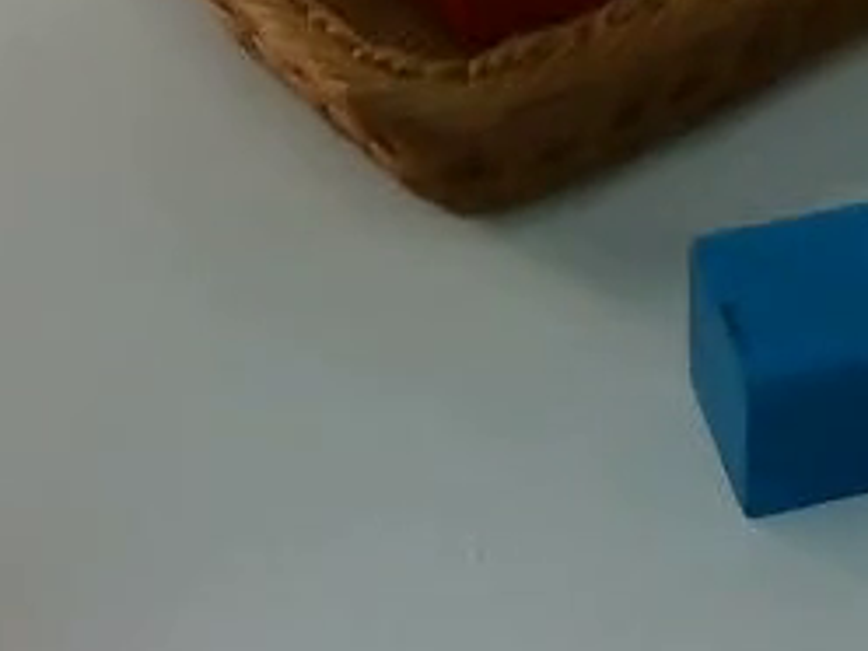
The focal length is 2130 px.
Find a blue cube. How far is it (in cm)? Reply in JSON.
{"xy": [817, 327], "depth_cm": 48.3}
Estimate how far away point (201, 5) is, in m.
0.656
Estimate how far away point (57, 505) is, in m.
0.522
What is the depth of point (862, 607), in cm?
49.1
